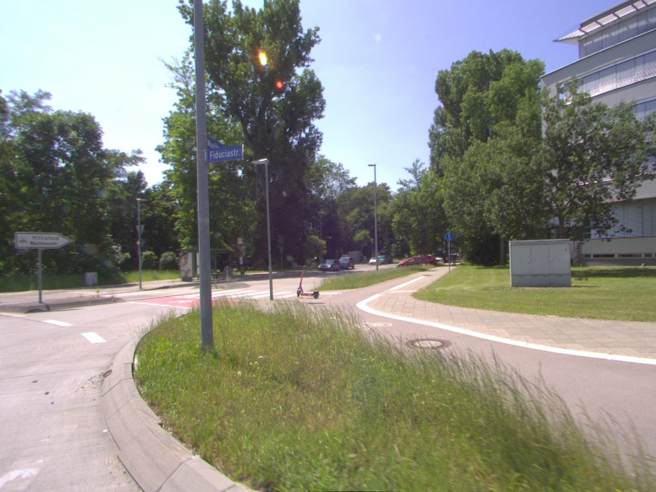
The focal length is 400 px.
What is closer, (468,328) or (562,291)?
(468,328)

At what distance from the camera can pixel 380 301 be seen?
1267cm

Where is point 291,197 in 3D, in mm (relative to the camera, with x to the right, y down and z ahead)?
(-5005, -6544, 56966)

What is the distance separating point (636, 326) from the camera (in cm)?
694

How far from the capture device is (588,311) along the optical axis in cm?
859

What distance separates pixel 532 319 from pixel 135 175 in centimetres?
5051

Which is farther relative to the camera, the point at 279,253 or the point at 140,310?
the point at 279,253

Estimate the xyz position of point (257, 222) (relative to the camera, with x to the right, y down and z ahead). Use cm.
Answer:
(-828, -269, 4870)

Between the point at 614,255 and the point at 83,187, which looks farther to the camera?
the point at 83,187

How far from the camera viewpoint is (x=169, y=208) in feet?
181

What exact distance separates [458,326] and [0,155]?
37.5 meters

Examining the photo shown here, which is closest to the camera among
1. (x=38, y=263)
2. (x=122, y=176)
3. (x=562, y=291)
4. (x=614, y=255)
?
(x=562, y=291)

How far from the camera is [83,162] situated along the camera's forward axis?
97.5 ft

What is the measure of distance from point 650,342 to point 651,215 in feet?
94.5

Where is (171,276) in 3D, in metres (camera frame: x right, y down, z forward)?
(-12.96, 2.47, 34.29)

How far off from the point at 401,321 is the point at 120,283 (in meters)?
25.6

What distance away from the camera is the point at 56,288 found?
81.7 feet

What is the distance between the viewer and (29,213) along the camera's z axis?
99.1ft

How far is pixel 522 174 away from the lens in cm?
2231

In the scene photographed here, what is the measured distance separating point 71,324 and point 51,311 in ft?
11.5

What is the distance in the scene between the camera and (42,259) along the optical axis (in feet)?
101

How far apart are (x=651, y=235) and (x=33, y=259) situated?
43749mm

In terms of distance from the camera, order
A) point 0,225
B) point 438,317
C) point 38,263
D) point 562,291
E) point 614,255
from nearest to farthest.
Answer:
1. point 438,317
2. point 562,291
3. point 0,225
4. point 614,255
5. point 38,263
